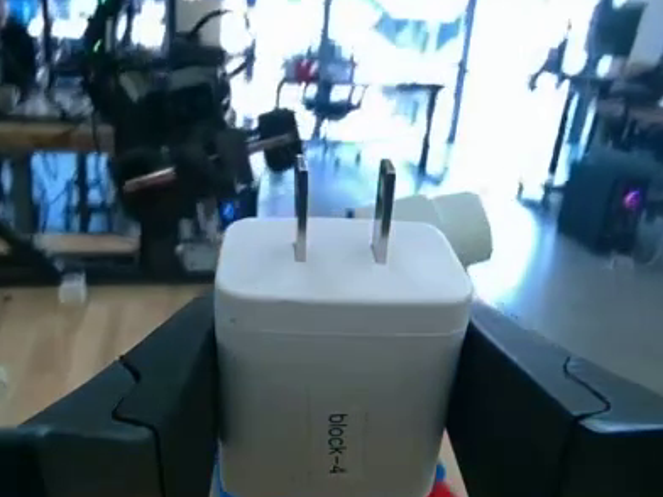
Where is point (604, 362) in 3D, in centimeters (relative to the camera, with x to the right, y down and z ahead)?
(110.6, 46.2, 236.2)

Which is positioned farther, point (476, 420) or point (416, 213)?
point (416, 213)

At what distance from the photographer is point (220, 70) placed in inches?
20.72

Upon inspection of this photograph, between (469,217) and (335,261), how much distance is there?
0.58m

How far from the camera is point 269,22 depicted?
160.05 inches

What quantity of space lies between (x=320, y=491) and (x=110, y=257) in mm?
718

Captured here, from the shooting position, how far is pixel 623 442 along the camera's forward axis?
2.19 inches

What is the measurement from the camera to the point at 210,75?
50.6 centimetres

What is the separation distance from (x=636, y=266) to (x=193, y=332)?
375.2 centimetres

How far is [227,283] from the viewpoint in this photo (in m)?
0.08

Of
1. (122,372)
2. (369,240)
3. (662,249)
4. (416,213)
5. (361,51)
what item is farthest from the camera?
(361,51)

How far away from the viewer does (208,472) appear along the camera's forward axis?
3.39 inches

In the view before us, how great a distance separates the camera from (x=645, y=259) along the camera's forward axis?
348.7 centimetres

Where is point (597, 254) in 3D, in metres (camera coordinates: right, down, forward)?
(1.611, 0.031, 3.500)

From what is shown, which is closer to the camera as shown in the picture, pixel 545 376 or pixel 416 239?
pixel 545 376

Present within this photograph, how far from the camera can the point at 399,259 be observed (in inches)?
3.57

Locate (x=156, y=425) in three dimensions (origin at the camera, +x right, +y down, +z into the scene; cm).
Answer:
(-2.0, 2.0, 6.1)

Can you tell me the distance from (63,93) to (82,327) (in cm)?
159.0

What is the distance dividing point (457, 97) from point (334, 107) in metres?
1.01

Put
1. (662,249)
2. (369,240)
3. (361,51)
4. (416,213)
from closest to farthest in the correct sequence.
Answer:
(369,240) < (416,213) < (662,249) < (361,51)

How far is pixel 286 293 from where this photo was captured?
8.2 cm

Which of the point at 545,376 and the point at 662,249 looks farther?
the point at 662,249

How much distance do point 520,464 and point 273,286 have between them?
0.133 ft
